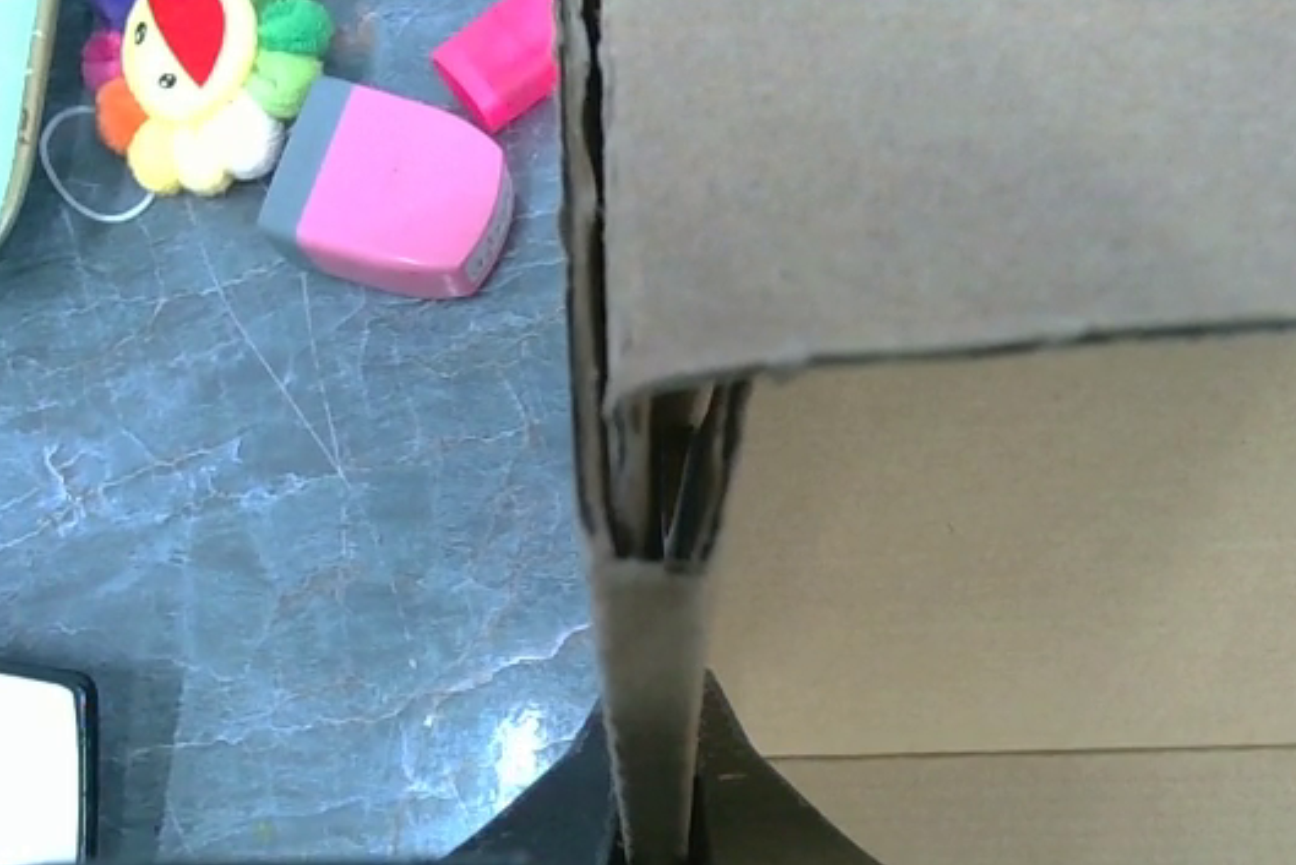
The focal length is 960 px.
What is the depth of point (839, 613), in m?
0.172
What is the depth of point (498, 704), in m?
0.229
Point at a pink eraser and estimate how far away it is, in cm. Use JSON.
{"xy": [388, 192], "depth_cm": 22.6}
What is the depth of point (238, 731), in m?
0.231
